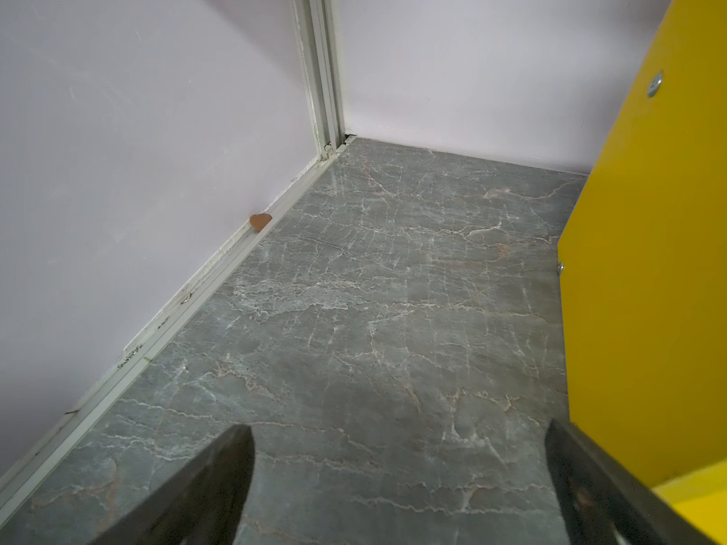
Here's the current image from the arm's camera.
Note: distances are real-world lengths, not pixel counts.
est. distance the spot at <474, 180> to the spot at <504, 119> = 99 mm.
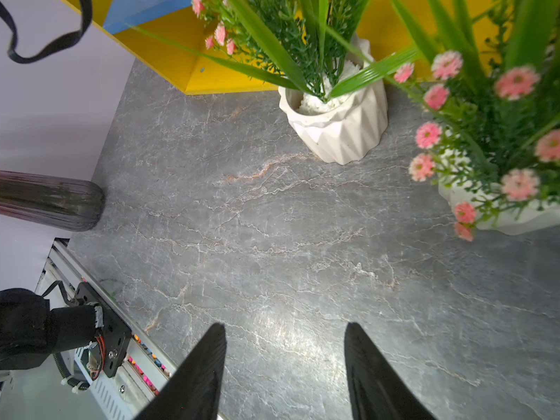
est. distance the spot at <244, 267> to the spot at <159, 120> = 349 mm.
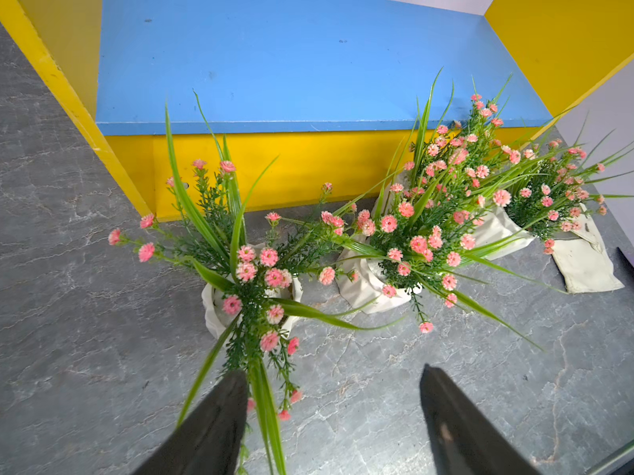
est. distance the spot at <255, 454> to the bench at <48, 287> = 250 mm.
